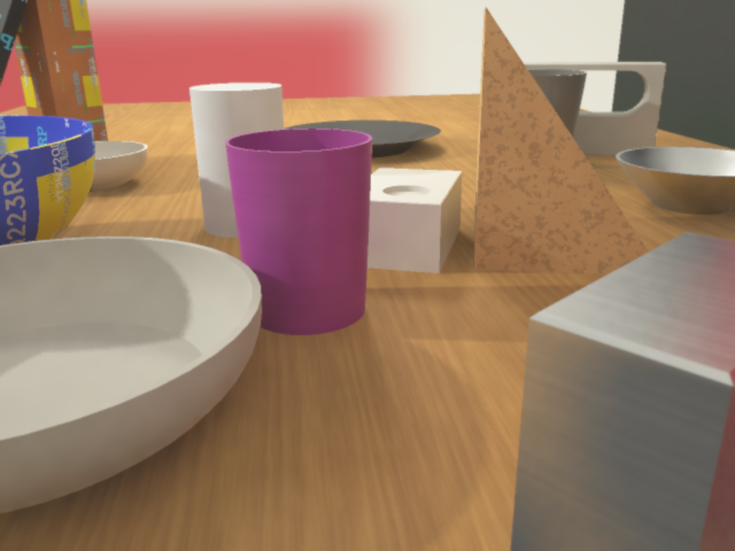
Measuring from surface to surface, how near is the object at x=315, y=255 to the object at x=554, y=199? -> 0.060 m
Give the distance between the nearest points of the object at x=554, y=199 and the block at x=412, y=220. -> 0.008 m
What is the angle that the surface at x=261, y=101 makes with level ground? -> 90 degrees
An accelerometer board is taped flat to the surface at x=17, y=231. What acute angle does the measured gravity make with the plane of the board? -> 30 degrees
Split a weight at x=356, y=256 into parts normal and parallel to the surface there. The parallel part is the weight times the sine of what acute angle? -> 86 degrees
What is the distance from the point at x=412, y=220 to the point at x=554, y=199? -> 0.063 m
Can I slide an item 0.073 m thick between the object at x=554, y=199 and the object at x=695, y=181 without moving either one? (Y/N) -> N
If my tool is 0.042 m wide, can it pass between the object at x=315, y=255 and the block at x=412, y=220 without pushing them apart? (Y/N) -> N
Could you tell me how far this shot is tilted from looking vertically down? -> 69 degrees
